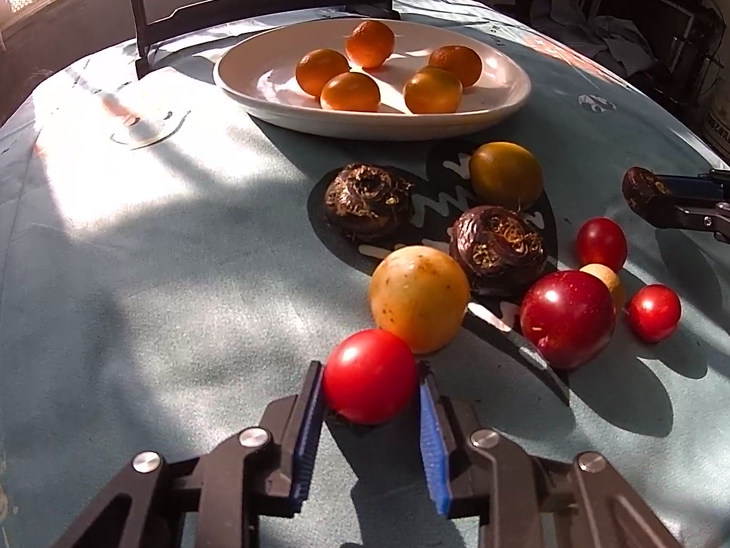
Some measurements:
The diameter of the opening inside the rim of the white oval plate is 24.3 cm.
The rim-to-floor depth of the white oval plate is 3.0 cm.
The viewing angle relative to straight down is 37°.
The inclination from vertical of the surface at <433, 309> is 44°.
